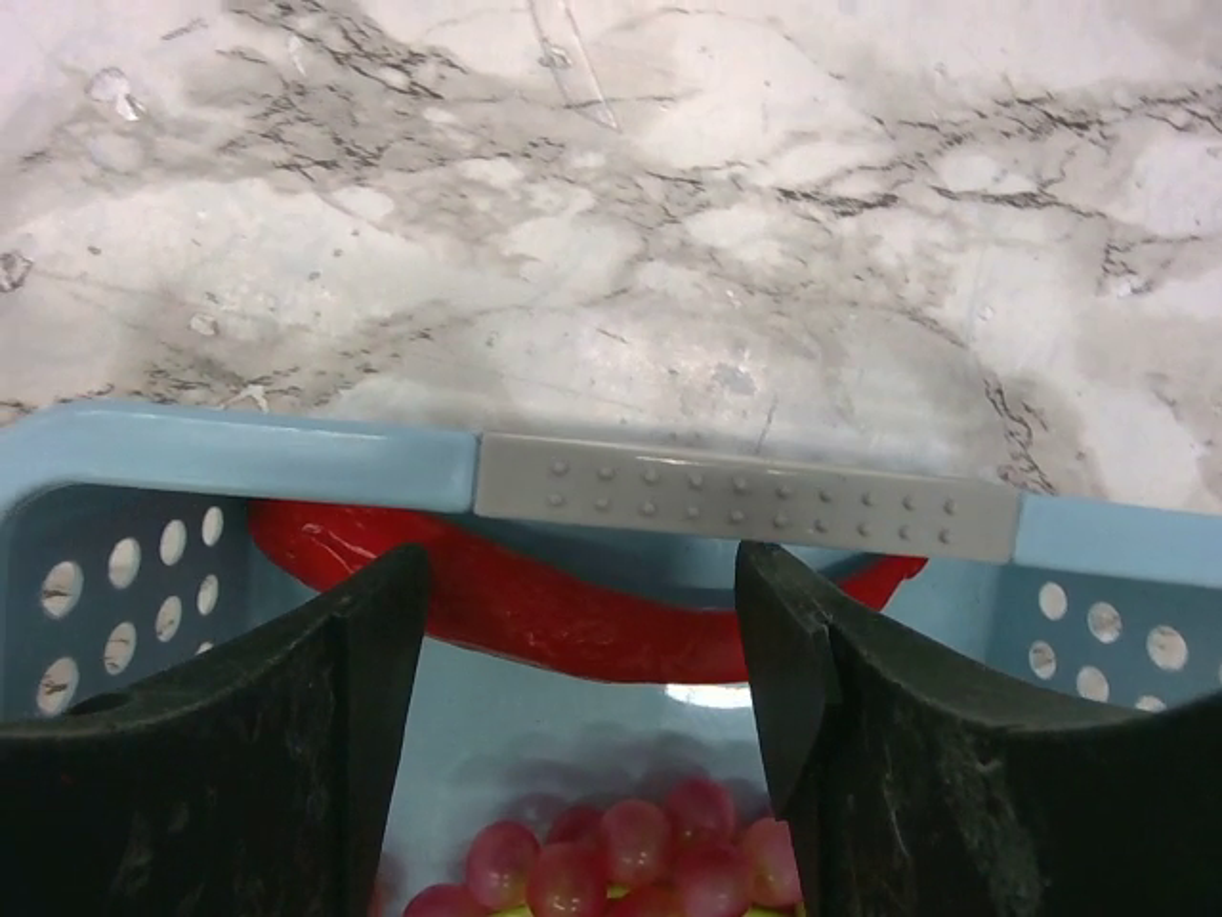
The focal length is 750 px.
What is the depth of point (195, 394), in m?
0.17
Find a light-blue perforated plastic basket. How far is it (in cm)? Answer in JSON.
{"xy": [134, 568], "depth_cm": 12.8}
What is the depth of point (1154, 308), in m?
0.20
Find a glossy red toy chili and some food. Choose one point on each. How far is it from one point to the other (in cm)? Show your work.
Glossy red toy chili: pixel (499, 602), depth ≈ 16.3 cm
Food: pixel (638, 858), depth ≈ 16.7 cm
Gap in the image plane ≈ 6.6 cm
Depth gap = 16.7 − 16.3 = 0.4 cm
Straight-line distance = √(gap in the image plane² + depth gap²) = √(6.6² + 0.4²) = 6.6 cm
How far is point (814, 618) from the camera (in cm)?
10.1
